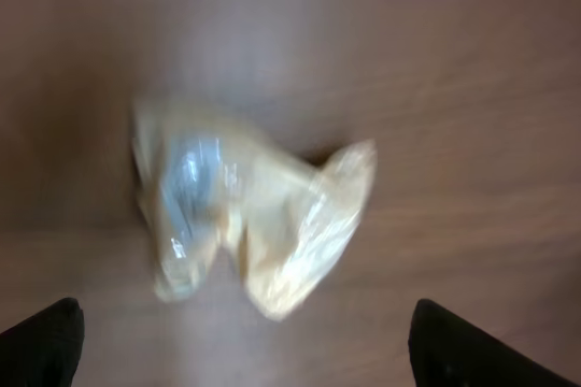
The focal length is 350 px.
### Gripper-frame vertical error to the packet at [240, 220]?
Down: 60 mm

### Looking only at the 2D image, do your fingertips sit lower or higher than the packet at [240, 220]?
Lower

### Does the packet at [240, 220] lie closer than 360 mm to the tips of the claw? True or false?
True

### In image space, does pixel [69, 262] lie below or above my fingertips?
Above

